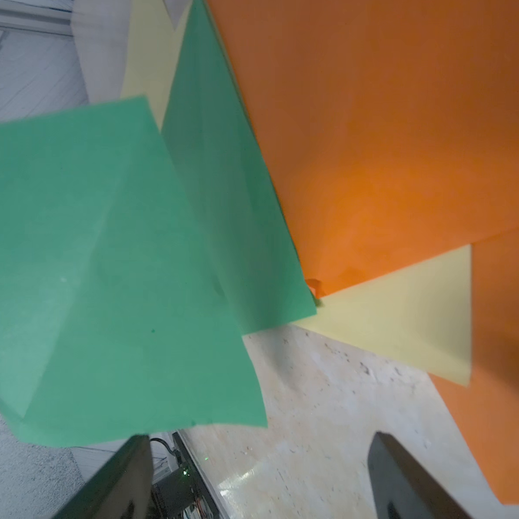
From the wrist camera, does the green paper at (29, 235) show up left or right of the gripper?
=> left
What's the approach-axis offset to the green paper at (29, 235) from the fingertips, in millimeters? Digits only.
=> 40
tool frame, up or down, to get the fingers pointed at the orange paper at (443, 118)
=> up
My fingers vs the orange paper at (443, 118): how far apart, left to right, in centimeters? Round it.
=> 5 to the right
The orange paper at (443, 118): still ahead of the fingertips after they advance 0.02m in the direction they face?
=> yes
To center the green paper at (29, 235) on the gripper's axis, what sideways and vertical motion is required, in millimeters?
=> 88 to the left, 51 up
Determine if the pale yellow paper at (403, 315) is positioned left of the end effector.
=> no
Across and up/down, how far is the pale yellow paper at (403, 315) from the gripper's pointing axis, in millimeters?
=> 54 to the right, 23 up
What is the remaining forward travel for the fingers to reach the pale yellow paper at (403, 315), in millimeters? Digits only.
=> 32
